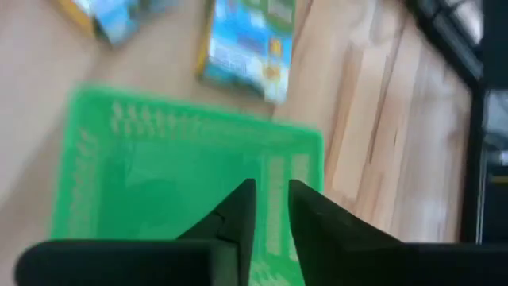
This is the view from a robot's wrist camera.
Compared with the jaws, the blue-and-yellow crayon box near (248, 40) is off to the left.
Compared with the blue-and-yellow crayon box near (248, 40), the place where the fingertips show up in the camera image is lower.
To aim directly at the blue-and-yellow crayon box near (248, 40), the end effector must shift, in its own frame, up.
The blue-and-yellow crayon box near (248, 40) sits 7.8 inches from the camera.
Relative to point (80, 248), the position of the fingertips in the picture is higher.
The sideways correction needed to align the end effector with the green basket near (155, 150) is 3.1 inches to the left.
